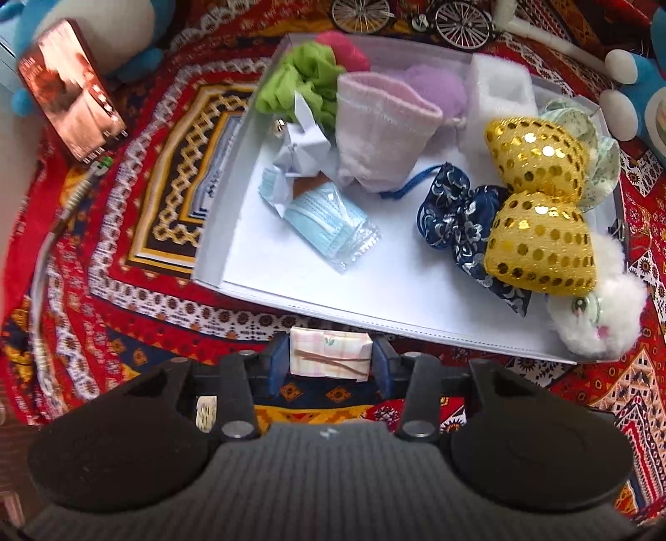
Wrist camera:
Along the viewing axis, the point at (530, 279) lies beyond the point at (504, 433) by 3.5 inches.
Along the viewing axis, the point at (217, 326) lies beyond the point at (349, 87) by 1.7 inches.
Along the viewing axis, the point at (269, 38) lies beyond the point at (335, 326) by 2.7 inches.
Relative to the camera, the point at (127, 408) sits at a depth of 2.2 inches.
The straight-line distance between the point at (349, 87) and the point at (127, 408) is 7.4 inches.
